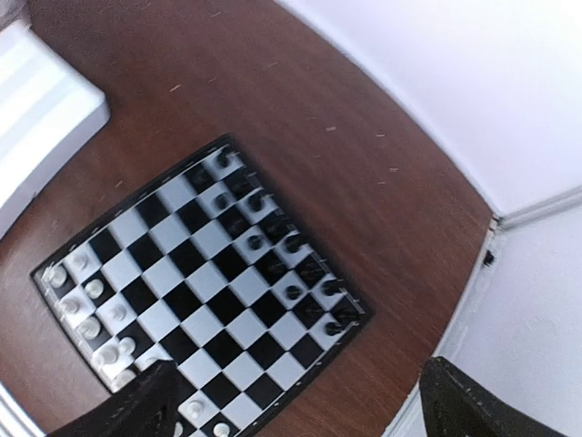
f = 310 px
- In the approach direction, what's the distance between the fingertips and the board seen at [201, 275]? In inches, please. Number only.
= 7.4
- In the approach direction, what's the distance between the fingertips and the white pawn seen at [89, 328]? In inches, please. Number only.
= 4.5
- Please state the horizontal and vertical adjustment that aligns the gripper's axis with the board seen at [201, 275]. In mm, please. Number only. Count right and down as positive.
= [-98, 88]
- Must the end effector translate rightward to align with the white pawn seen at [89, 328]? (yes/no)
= No
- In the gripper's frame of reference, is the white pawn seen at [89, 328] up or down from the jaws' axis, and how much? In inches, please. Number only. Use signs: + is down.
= 4.3
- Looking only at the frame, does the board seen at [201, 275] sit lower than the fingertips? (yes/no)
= No
